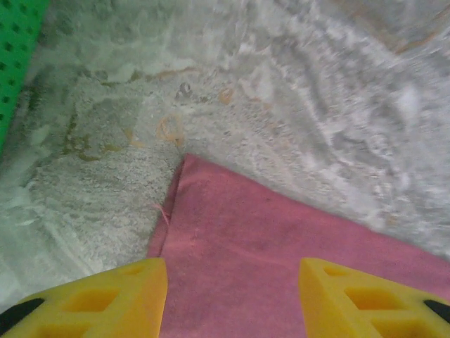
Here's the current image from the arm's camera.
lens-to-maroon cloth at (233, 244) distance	0.149 m
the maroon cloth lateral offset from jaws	right 0.001 m
